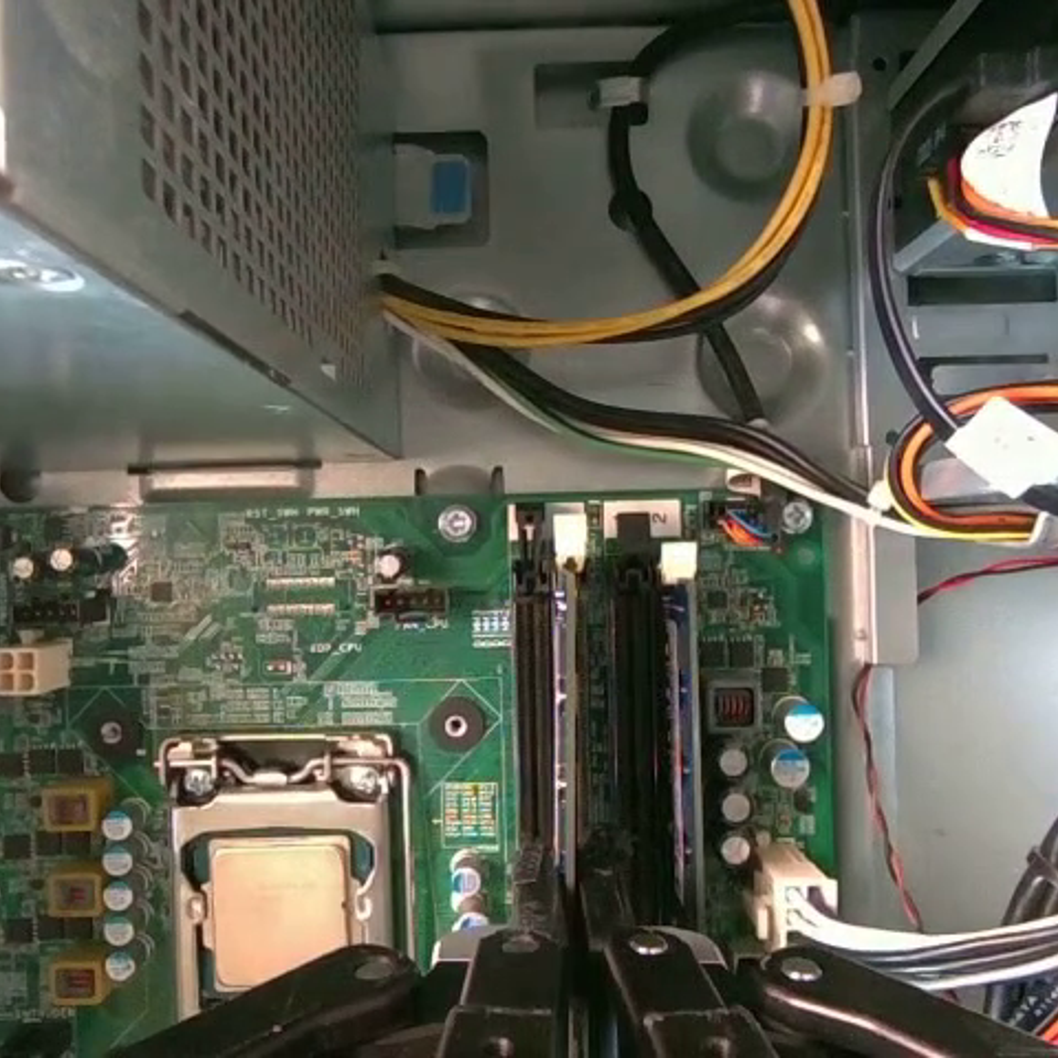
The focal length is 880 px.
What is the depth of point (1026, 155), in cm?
12.7
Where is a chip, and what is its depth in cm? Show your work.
Position in the image: (278, 909)
Edges: (208, 913), (351, 913)
Apparent span = 351 - 208 = 143 px
Real span ≈ 3.0 cm
Depth = focal length * real span / apparent span = 880 * 3.0 / 143 = 18.5 cm
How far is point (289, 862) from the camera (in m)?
0.182
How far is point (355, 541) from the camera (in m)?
0.189
